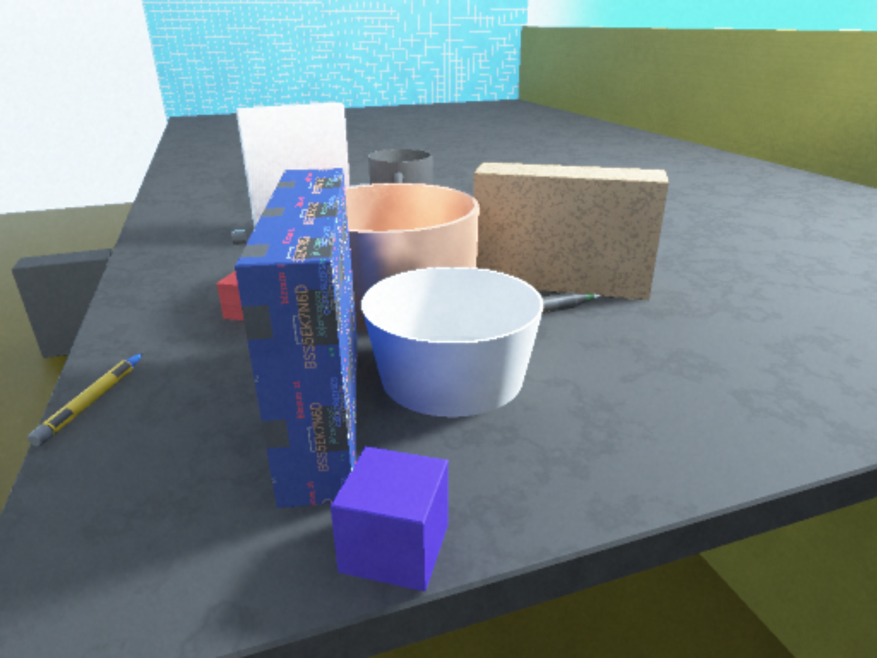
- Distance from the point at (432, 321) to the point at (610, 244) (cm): 19
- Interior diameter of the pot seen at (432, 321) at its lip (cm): 12
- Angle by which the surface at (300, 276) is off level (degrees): 90
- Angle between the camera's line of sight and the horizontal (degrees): 27
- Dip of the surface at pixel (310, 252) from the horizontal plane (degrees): 1
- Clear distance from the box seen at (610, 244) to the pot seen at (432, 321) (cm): 11
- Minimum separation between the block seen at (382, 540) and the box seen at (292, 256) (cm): 1
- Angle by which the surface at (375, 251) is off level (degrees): 90
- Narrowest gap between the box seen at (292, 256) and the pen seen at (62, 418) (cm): 13
